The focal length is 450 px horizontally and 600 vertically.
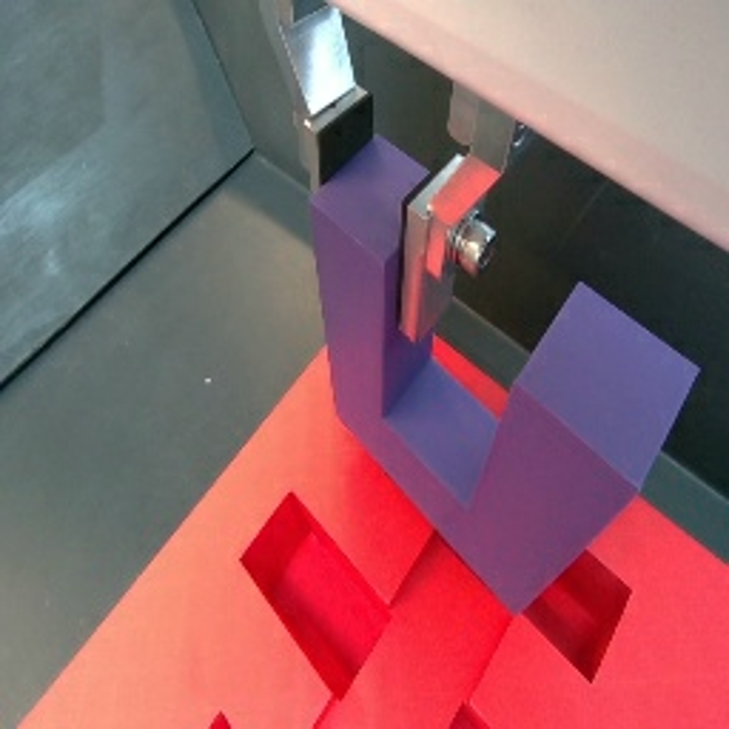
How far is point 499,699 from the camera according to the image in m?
0.17

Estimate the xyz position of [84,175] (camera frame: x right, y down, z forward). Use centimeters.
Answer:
(-22.5, -11.7, 36.4)

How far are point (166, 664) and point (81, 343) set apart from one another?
0.779ft

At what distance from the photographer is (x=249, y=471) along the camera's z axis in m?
0.22

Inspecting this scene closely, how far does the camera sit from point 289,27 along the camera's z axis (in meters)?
0.12

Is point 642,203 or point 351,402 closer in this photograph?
point 351,402

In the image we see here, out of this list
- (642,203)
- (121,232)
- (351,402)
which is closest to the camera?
(351,402)

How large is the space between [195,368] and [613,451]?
287 millimetres

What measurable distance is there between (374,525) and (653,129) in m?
0.17

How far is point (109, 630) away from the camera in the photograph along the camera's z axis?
7.79 inches

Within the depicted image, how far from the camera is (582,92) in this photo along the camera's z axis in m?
0.07

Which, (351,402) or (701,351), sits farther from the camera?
(701,351)

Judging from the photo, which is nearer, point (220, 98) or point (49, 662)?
point (49, 662)

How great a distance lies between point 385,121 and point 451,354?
143 millimetres

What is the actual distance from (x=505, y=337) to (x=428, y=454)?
153 mm

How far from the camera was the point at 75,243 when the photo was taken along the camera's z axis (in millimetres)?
359

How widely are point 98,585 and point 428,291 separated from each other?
0.816ft

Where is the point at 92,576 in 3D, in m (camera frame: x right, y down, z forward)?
(-0.160, 0.097, 0.266)

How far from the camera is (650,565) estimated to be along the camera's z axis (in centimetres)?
18.0

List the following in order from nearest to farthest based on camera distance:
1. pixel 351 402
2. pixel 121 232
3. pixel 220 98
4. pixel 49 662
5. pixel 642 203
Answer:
pixel 351 402 < pixel 642 203 < pixel 49 662 < pixel 121 232 < pixel 220 98

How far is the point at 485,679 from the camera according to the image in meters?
0.17

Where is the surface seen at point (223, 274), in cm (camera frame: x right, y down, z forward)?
(-10.8, -5.4, 36.1)

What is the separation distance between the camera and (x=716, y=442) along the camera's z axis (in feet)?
0.76
